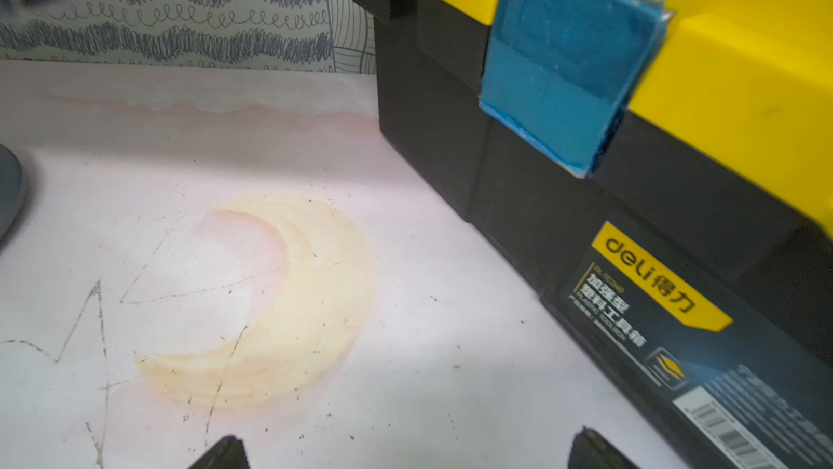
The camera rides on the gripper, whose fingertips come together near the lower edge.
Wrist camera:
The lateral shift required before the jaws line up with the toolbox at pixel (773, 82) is 0.091 m to the right.
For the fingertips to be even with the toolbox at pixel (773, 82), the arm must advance 0.033 m.
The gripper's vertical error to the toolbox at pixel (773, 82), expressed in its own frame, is 0.084 m up.
